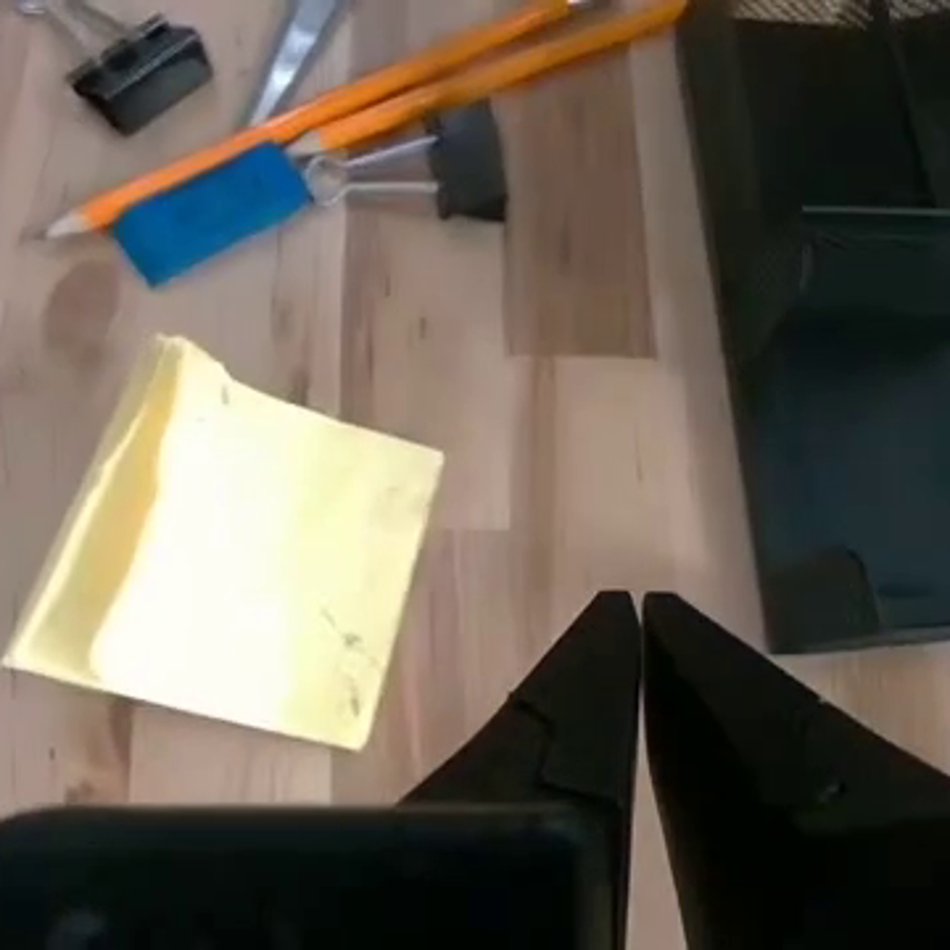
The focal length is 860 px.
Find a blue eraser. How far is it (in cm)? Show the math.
Position in the image: (191, 222)
Edge pixels: (126, 256), (298, 168)
Size in pixels = √((298 - 126)² + (256 - 168)²) = 193 px
True size ≈ 5.0 cm
Distance = focal length × true size / size in pixels = 860 × 5.0 / 193 = 22.3 cm
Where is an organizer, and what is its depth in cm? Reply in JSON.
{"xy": [940, 141], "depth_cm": 23.6}
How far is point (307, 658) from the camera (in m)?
0.196
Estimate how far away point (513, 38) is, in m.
0.266
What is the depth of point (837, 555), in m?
0.187
